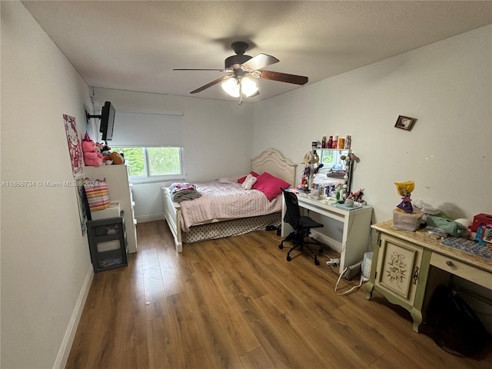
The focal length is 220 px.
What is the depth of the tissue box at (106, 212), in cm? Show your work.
Edge pixels: (90, 213), (121, 209)
True size ≈ 35.8 cm
Size in pixels = √((121 - 90)² + (213 - 209)²) = 31 px
Distance = focal length · true size / size in pixels = 220 · 35.8 / 31 = 254.1 cm
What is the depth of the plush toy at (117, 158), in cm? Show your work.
Edge pixels: (109, 158), (124, 158)
True size ≈ 19.2 cm
Size in pixels = 124 - 109 = 15 px
Distance = focal length · true size / size in pixels = 220 · 19.2 / 15 = 281.6 cm
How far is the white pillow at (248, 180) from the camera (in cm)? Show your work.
Edge pixels: (253, 175), (244, 189)
True size ≈ 31.1 cm
Size in pixels = √((253 - 244)² + (189 - 175)²) = 17 px
Distance = focal length · true size / size in pixels = 220 · 31.1 / 17 = 402.5 cm
